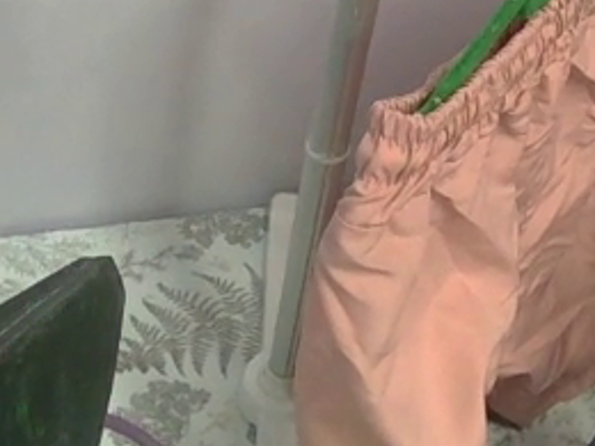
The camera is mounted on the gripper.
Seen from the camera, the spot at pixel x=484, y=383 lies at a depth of 0.45 meters.
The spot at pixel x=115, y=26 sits 0.69 meters from the camera.
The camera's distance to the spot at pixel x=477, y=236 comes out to 0.45 meters.
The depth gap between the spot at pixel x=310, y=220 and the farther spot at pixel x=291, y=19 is 0.14 meters.
